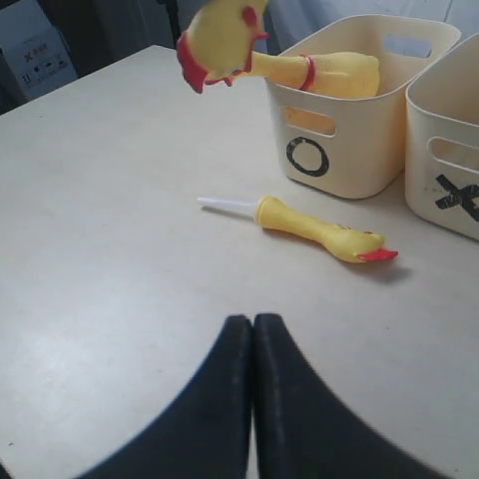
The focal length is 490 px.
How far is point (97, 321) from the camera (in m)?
0.52
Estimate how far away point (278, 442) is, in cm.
6.7
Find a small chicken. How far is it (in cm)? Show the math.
Location: (222, 34)
Endpoints: (177, 46), (251, 46)
Apparent size = 251 - 177 = 74 px
True size ≈ 7.6 cm
Depth = focal length · true size / apparent size = 490 · 7.6 / 74 = 50.3 cm
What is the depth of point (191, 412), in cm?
7.6
